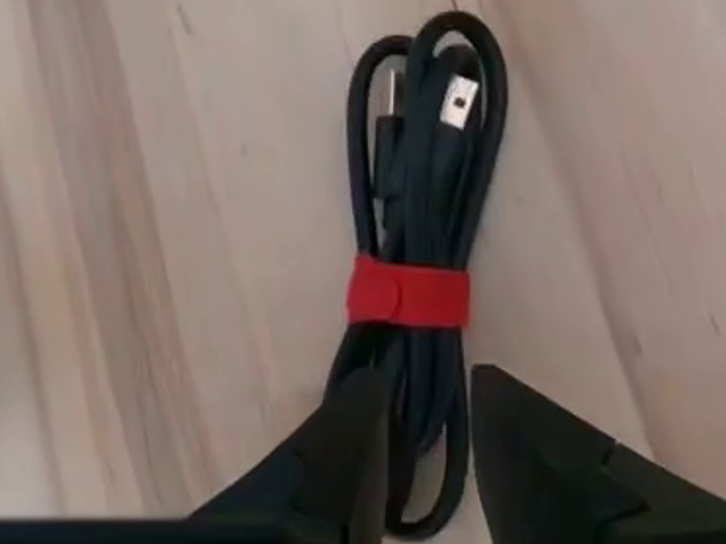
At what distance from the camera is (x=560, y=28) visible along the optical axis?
6.74 inches

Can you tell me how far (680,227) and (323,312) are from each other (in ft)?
0.313

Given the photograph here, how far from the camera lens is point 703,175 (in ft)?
0.521

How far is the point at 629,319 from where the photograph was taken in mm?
159

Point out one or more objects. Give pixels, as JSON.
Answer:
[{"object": "red band", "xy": [413, 271]}]

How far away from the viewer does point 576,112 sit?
168mm

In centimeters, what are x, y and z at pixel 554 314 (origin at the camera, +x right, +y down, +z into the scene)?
(5.0, 1.1, 16.3)

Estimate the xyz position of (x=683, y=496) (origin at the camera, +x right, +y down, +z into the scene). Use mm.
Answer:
(31, 22, 61)

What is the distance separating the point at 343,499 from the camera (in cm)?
6.3

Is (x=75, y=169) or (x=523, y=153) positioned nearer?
(x=523, y=153)

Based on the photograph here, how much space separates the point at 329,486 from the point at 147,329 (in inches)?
5.36

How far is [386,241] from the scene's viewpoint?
0.156 meters

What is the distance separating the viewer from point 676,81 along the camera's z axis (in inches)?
6.41

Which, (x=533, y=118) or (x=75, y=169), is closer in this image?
(x=533, y=118)

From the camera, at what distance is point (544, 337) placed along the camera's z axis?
0.163 meters

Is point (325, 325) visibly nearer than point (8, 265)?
Yes

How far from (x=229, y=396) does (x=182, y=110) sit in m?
0.087

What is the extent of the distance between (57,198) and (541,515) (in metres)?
0.180
